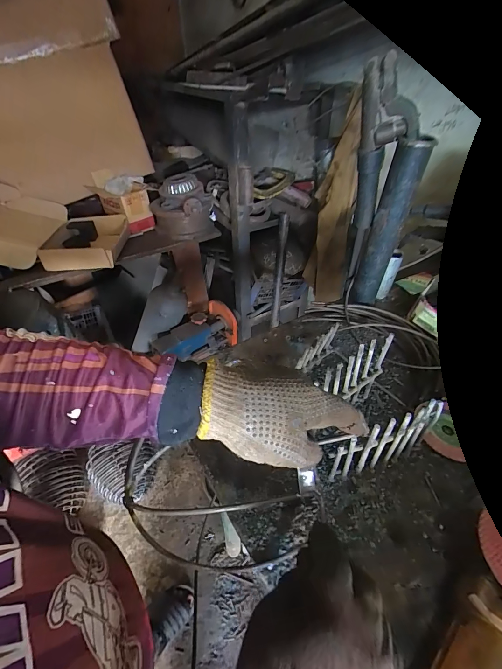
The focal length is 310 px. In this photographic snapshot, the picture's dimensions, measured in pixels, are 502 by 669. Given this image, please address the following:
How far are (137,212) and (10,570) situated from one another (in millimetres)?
1180

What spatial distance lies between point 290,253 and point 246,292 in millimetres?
301

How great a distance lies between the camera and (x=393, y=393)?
486 mm

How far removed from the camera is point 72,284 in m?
2.024

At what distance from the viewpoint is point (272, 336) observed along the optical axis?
570 millimetres

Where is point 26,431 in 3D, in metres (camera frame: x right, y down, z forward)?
(-0.178, 0.077, 0.247)

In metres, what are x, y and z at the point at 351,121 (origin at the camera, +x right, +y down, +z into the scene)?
(0.306, -0.650, 0.956)

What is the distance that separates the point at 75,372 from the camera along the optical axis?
0.245m

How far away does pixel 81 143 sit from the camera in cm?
120.5

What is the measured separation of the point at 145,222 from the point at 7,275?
0.482 m

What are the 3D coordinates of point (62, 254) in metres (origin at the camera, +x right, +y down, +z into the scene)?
(-0.578, -0.244, 0.958)

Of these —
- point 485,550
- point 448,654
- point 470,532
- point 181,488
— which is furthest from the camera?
point 181,488

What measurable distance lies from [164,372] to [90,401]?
0.209 ft

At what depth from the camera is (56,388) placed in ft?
0.787

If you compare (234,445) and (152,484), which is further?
(152,484)

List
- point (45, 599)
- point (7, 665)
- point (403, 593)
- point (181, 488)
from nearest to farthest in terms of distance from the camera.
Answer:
point (7, 665) → point (45, 599) → point (403, 593) → point (181, 488)

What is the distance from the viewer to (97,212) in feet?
4.234

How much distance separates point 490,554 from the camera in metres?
0.262

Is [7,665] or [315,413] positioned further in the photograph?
[315,413]

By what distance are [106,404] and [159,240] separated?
104.8 centimetres

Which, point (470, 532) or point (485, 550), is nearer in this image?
point (485, 550)

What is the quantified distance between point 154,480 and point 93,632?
114.7 cm

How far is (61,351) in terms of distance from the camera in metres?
0.254
